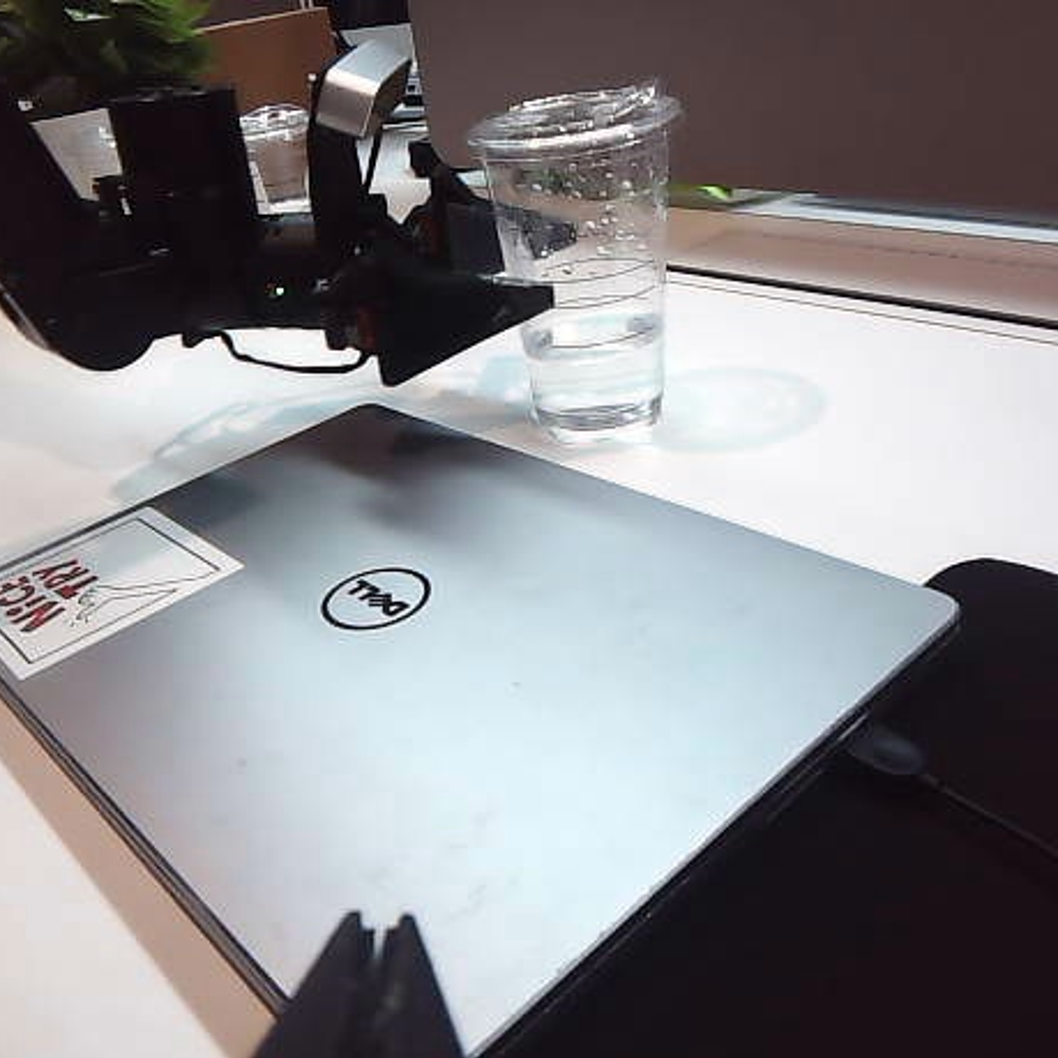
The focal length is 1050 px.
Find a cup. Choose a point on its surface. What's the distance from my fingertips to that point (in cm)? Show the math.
Where the fingertips would meet: pixel (383, 957), depth ≈ 9.6 cm
Cup: pixel (572, 162), depth ≈ 43.7 cm
Ahead = object depth − fingertip depth = 43.7 − 9.6 = 34.1 cm
Right of the fingertips ≈ 4.7 cm
Down from the fingertips ≈ -19.8 cm
Distance = √(ahead² + right² + down²) = √(34.1² + 4.7² + (-19.8)²) = 39.7 cm
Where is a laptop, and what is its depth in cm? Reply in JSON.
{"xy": [399, 667], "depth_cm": 34.0}
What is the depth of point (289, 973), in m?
0.245
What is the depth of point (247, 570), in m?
0.412
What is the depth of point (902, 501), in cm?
42.4
